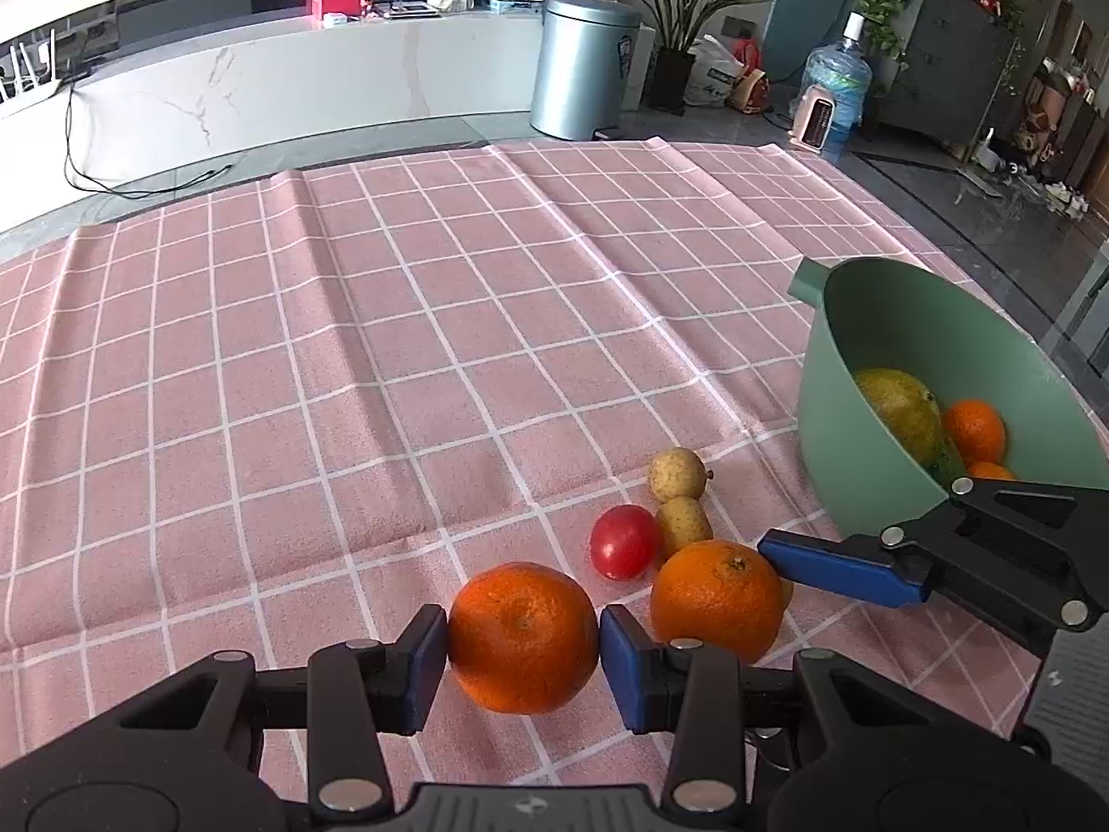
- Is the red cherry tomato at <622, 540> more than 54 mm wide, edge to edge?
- no
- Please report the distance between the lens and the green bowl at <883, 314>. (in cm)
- Its depth is about 29.2 cm.
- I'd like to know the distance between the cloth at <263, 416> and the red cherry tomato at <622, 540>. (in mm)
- ~169 mm
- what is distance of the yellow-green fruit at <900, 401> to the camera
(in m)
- The yellow-green fruit at <900, 401> sits about 0.220 m away.
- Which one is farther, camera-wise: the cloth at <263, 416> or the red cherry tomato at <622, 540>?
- Farther: the cloth
